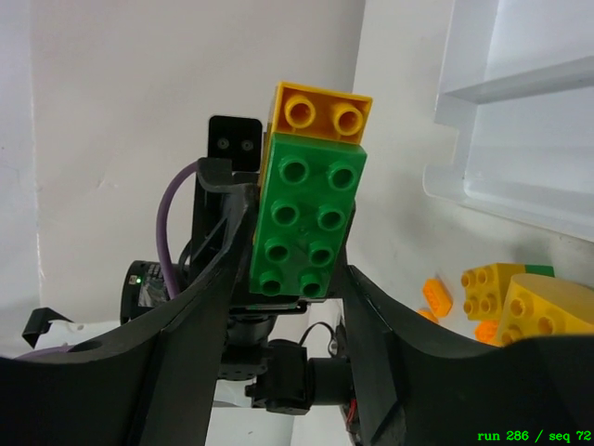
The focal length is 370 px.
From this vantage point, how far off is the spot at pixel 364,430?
About 0.098 m
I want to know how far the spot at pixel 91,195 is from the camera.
About 0.672 m
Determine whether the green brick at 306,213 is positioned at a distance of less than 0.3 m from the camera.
Yes
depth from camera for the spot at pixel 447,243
About 0.319 m
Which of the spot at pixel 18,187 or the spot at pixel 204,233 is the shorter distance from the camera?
The spot at pixel 204,233
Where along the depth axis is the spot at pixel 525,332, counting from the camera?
About 0.155 m
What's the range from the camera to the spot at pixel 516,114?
About 0.244 m
